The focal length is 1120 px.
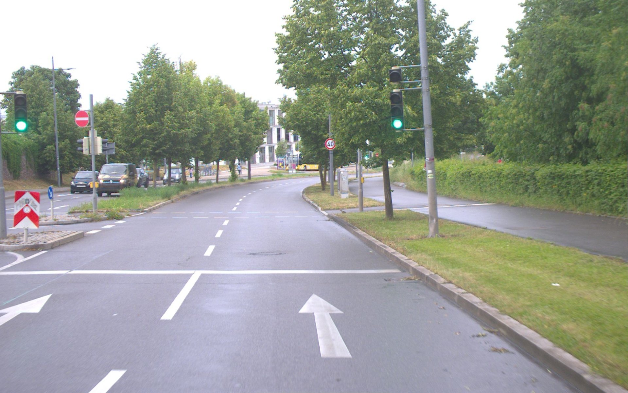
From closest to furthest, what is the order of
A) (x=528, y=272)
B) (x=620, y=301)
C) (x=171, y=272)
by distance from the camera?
(x=620, y=301)
(x=528, y=272)
(x=171, y=272)

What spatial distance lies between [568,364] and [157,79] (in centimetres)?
5289

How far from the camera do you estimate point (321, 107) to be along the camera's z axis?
66.4m

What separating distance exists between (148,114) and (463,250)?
43170 millimetres

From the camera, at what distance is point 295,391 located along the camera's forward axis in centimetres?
750

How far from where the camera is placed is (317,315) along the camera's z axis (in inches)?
454

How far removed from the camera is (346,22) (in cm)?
2961

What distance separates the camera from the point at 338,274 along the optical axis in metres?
16.3

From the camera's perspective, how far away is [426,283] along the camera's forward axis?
14.8 metres

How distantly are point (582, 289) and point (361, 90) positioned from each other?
17312mm

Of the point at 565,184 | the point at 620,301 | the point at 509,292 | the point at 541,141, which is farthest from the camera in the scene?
the point at 541,141

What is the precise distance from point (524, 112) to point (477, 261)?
24478 millimetres

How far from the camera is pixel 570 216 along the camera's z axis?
1031 inches

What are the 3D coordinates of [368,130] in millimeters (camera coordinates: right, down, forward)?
(1467, -1595, 29281)

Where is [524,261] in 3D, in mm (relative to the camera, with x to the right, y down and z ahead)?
(3014, 974, 15912)

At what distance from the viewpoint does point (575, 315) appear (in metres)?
10.4

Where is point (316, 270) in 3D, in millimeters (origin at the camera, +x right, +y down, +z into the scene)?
(60, 1138, 16538)

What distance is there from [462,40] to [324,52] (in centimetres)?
390

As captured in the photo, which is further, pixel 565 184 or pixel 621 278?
pixel 565 184

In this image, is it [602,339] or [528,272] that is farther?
[528,272]

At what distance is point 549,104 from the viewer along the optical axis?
3689 cm

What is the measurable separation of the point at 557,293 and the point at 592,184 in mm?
19109

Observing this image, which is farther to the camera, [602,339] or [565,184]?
[565,184]
